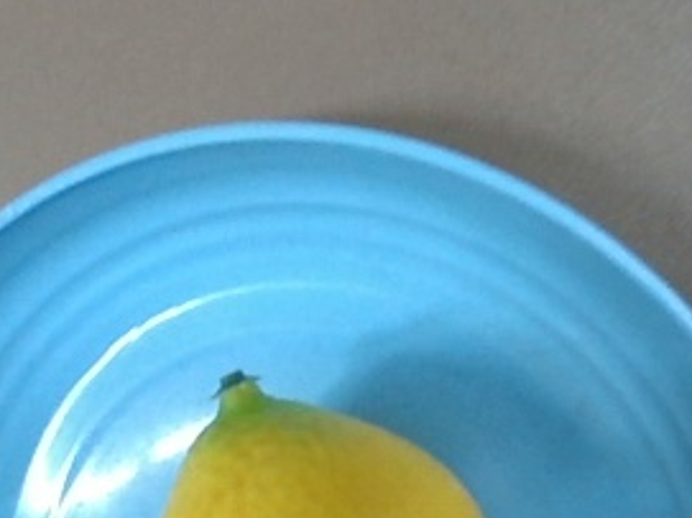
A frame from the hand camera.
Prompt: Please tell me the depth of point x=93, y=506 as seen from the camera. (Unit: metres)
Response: 0.195

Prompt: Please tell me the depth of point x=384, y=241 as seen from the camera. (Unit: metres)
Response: 0.174

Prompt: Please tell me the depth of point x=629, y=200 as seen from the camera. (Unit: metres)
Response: 0.178

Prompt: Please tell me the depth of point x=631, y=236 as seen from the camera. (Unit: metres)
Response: 0.178

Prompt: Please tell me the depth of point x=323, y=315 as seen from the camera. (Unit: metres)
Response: 0.180

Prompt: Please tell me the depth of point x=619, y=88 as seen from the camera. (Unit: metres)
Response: 0.179

